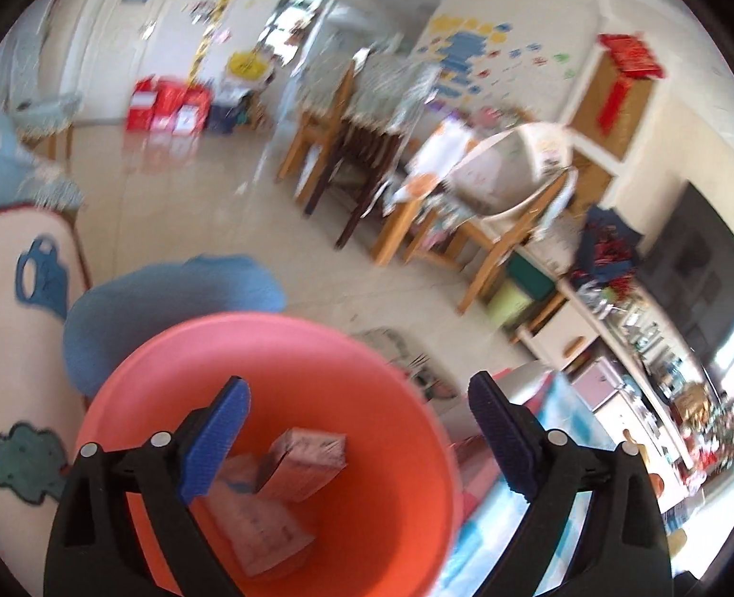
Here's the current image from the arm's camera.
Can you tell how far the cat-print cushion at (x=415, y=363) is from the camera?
606 millimeters.
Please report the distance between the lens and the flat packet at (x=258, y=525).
173 millimeters.
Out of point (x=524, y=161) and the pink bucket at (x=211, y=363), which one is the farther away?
Point (x=524, y=161).
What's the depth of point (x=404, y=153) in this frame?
1145 millimeters.
